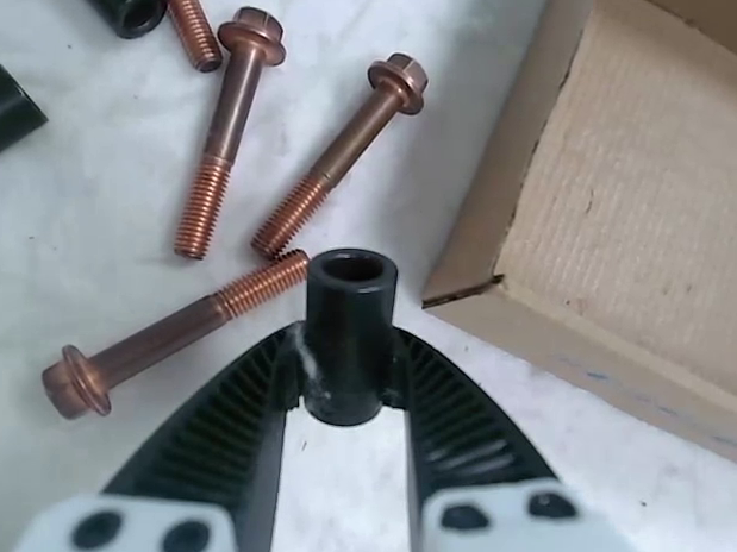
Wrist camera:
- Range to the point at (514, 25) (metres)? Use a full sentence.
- The point at (514, 25) appears at a camera distance of 0.209 metres.
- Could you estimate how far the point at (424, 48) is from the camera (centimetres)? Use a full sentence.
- The estimated depth of the point at (424, 48) from the camera is 19.9 centimetres.
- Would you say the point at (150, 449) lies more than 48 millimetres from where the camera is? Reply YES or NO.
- YES
